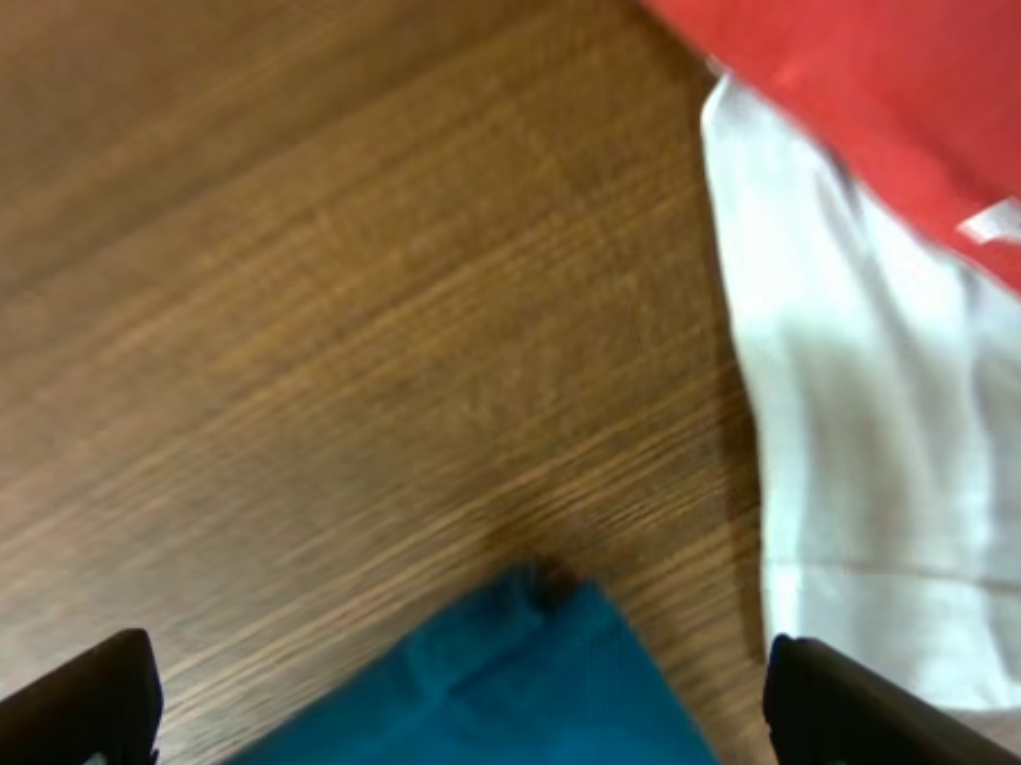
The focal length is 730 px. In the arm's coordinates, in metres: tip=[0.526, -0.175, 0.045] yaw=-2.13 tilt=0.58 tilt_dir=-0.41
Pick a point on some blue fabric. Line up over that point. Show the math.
Blue fabric: at (517, 710)
Where the gripper would land: (503, 611)
Gap right in the picture ≈ 0.003 m
Gap up in the picture ≈ -0.020 m
Picture right, in the arm's axes = (cos(yaw), sin(yaw)) = (cos(-2.13), sin(-2.13)) = (-0.531, -0.848)
Picture up, in the arm's axes = (-sin(yaw), cos(yaw)) = (0.848, -0.531)
Move = gap right × picture right + gap up × picture up = 0.003 × (-0.531, -0.848) + (-0.020) × (0.848, -0.531) = (-0.019, 0.008) m
Goal = tip + move = (0.526, -0.175) + (-0.019, 0.008) = (0.507, -0.167) m
Distance to move = √((-0.019)² + 0.008²) = 0.021 m
Lined up already (within 0.02 m)? 0.021 ≥ 0.02, so no
